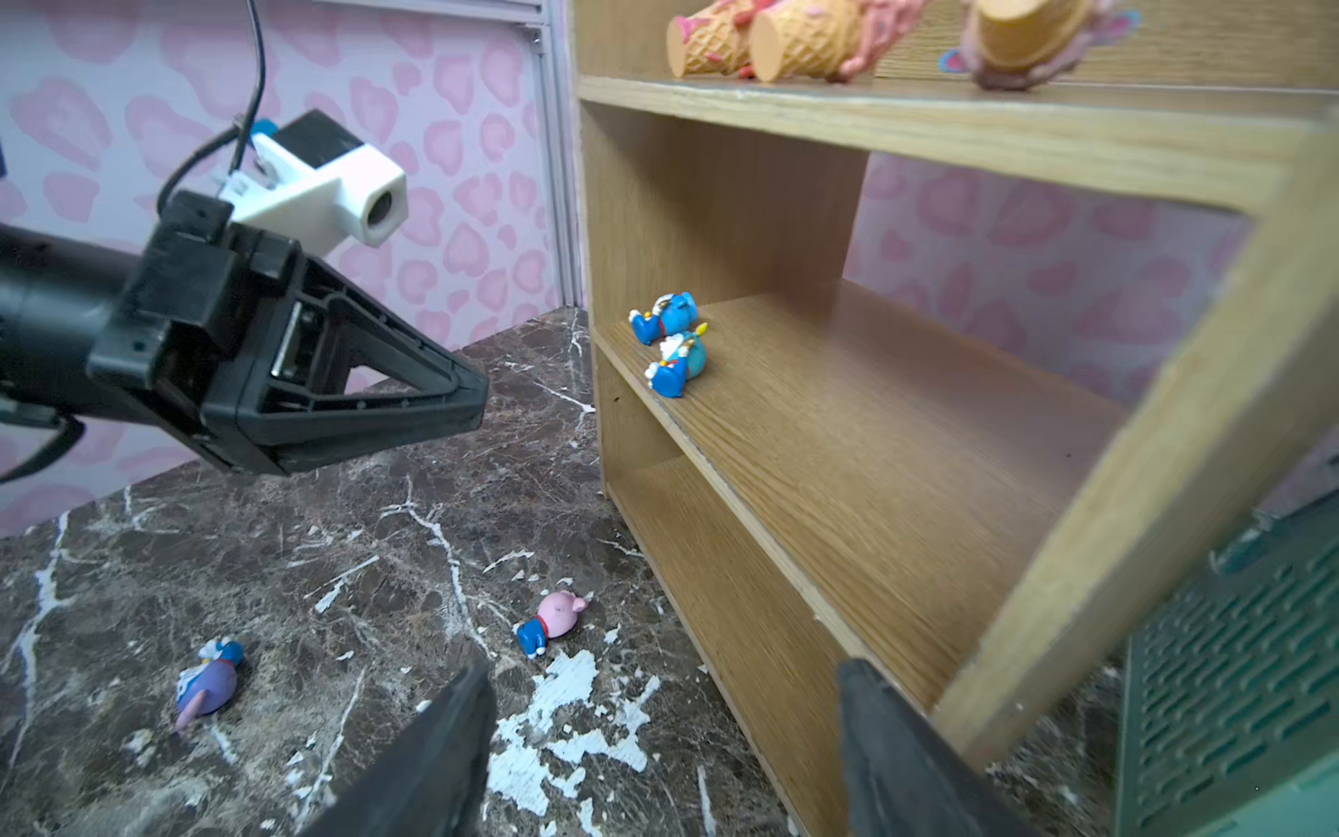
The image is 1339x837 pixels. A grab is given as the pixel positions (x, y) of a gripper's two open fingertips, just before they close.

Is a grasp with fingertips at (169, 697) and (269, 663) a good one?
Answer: Yes

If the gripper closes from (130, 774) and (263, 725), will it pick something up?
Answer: No

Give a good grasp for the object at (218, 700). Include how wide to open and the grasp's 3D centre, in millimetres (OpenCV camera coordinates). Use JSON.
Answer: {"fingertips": [[156, 709], [277, 664]], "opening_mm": 65, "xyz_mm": [-299, 166, 313]}

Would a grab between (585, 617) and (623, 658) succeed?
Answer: No

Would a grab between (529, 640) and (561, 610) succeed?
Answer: No

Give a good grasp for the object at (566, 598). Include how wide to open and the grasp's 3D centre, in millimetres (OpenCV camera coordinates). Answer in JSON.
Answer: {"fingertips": [[534, 608], [573, 651]], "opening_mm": 48, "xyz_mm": [-84, 145, 350]}

